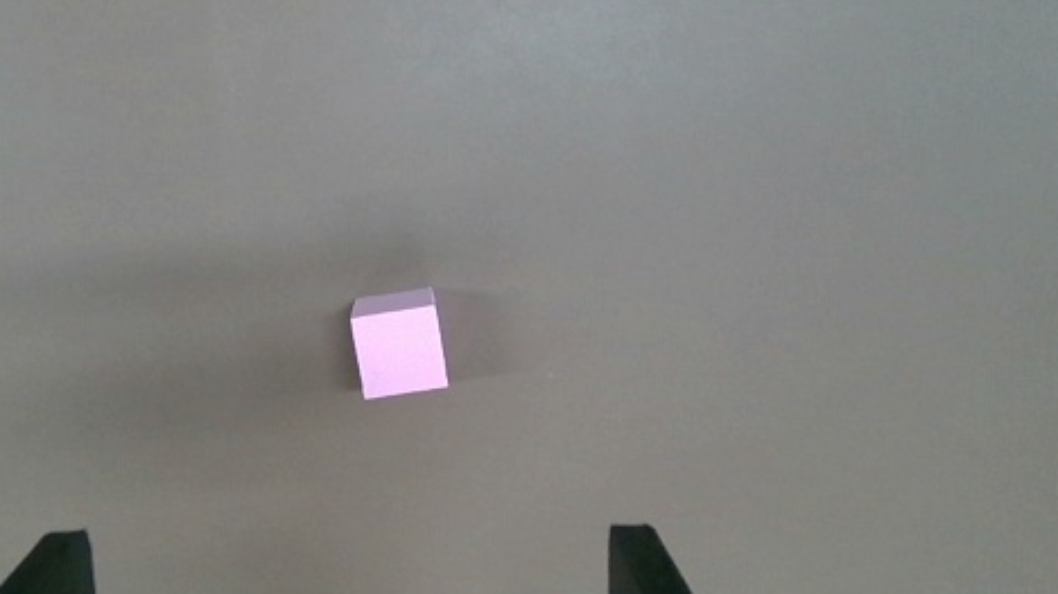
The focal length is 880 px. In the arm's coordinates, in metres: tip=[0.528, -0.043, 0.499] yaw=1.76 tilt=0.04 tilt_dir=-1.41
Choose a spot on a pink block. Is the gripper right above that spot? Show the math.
Pink block: at (396, 324)
Going straight down, the gripper lands at: (413, 227)
Error right in the image: about -0.011 m
Error up in the image: about -0.060 m
Image right, in the arm's axes = (cos(yaw), sin(yaw)) = (cos(1.76), sin(1.76)) = (-0.188, 0.982)
Image up, in the arm's axes = (-sin(yaw), cos(yaw)) = (-0.982, -0.188)
Move = error right * image right + error up * image up = -0.011 * (-0.188, 0.982) + (-0.060) * (-0.982, -0.188) = (0.061, 0.000) m
Goal = tip + move = (0.528, -0.043) + (0.061, 0.000) = (0.589, -0.043) m
Distance to move = sqrt(0.061^2 + 0.000^2) = 0.061 m
Lined up (within 0.02 m)? 0.061 >= 0.02, so no
